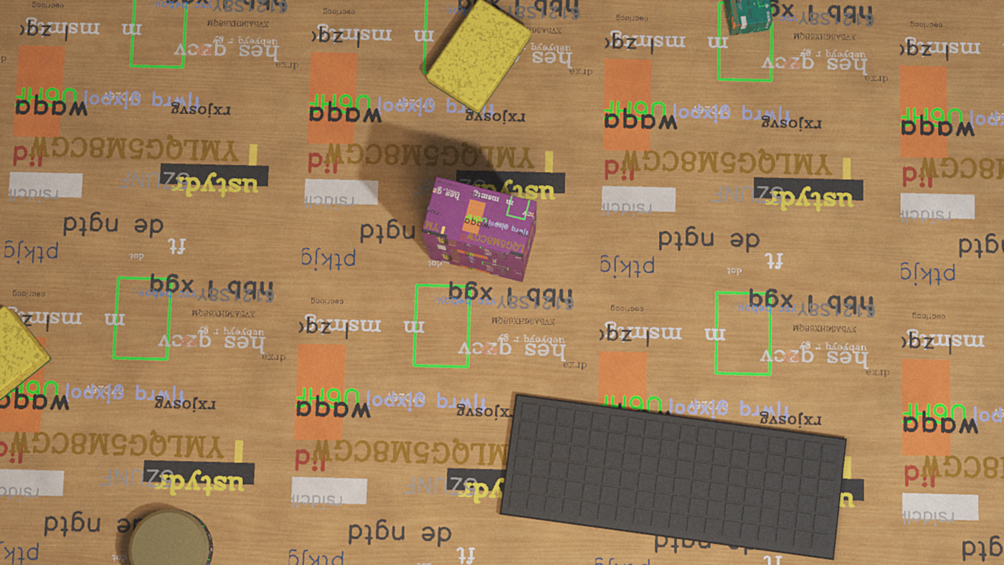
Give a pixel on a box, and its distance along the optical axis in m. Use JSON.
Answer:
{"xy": [480, 229], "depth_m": 1.806}

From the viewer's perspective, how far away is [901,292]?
6.441 feet

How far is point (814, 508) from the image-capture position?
191.6cm

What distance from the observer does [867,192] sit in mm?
1980

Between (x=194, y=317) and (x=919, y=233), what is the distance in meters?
0.799

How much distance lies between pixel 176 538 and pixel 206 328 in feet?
0.755

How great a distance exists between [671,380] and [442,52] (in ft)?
1.438

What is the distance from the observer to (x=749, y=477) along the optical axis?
191.8 cm

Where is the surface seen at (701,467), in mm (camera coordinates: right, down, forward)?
(213, 197, 1921)

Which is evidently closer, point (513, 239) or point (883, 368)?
point (513, 239)

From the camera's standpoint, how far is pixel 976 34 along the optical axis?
200.5 centimetres

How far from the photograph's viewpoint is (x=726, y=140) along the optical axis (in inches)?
78.37

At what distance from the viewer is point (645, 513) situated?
1.914m

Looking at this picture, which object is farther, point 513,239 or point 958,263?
point 958,263

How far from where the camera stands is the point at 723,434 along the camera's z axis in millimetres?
1925

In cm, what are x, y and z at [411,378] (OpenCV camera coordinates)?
(-9.8, 10.5, 195.6)

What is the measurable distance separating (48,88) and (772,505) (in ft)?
3.014

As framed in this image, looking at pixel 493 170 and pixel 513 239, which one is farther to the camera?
pixel 493 170
